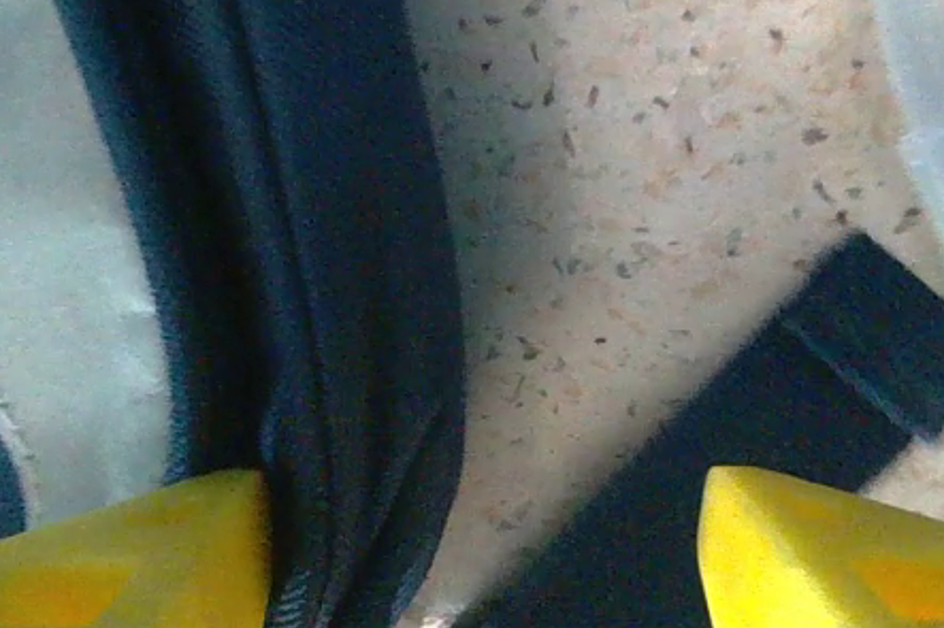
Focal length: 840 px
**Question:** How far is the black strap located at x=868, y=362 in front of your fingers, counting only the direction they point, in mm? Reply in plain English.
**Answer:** Projected onto the approach axis, the distance from the fingertips to the black strap located at x=868, y=362 comes to 19 millimetres.

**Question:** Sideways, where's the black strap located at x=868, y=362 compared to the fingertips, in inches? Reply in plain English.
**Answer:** Lining my fingers up with the black strap located at x=868, y=362 takes a sideways move of 2.0 inches to the right.

